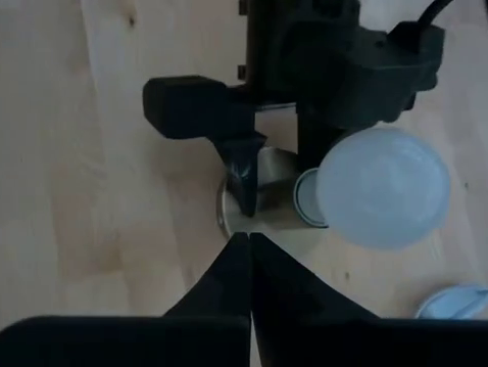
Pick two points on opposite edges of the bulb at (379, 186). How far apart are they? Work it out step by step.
True size ≈ 5.7 cm
Opposite edges: (322, 163), (445, 214)
Size in pixels = √((445 - 322)² + (214 - 163)²) = 133 px
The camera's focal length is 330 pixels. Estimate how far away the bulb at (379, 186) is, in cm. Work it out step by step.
Distance from the camera = focal length × true size / size in pixels = 330 × 5.7 / 133 = 14.1 cm
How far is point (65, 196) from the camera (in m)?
0.246
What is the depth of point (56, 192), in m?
0.245
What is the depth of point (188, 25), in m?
0.291
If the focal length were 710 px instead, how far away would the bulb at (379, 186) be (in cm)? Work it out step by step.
Distance from the camera = focal length × true size / size in pixels = 710 × 5.7 / 133 = 30.4 cm
